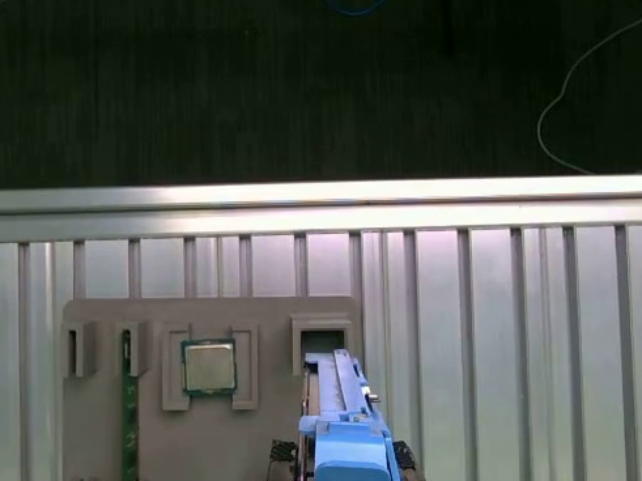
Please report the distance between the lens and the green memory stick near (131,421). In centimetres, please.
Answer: Roughly 34.2 cm
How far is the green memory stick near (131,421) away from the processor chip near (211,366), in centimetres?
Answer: Roughly 6.5 cm
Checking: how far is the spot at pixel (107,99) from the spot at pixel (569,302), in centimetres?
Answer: Roughly 109.8 cm
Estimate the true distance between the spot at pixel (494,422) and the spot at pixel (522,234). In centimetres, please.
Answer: Roughly 13.8 cm
